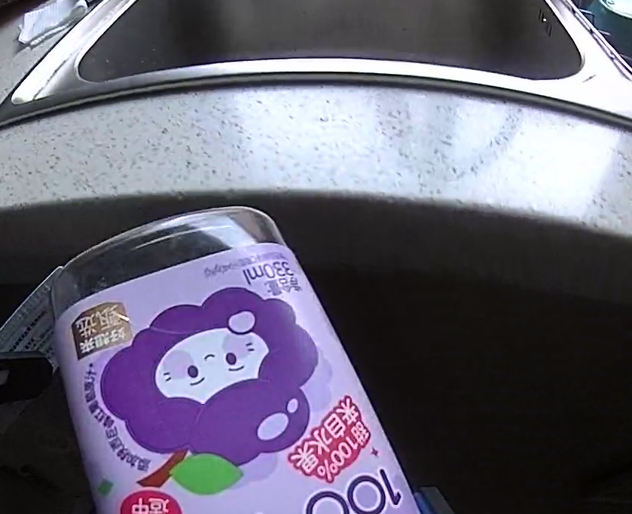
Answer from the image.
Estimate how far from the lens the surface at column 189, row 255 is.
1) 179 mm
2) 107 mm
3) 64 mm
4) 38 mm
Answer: 2)
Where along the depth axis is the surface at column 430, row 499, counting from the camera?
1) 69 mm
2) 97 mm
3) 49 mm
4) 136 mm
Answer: 2)
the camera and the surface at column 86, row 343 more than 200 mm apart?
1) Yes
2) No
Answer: 2)
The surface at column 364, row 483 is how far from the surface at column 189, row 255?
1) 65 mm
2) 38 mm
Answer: 1)
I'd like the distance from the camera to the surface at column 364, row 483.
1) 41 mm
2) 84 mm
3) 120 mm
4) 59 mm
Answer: 2)
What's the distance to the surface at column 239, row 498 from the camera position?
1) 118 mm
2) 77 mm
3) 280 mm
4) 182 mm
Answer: 2)
